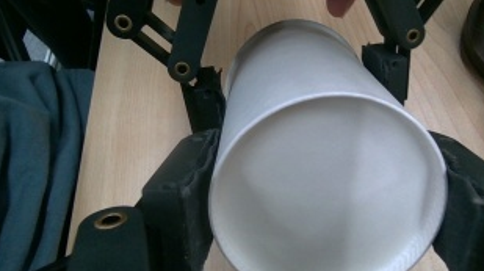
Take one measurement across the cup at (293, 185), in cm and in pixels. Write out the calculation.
Real size ~ 5.1 cm
Endpoints: (222, 250), (392, 97)
Size in the image = sqrt((392 - 222)**2 + (250 - 97)**2) = 229 px
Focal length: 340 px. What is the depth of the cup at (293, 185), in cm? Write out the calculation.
Depth = focal length * real size / size in the image = 340 * 5.1 / 229 = 7.6 cm
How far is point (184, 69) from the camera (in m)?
0.116
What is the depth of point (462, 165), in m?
0.080
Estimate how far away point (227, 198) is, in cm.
7.7
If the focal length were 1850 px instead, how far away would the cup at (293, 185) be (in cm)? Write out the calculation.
Depth = focal length * real size / size in the image = 1850 * 5.1 / 229 = 41.2 cm
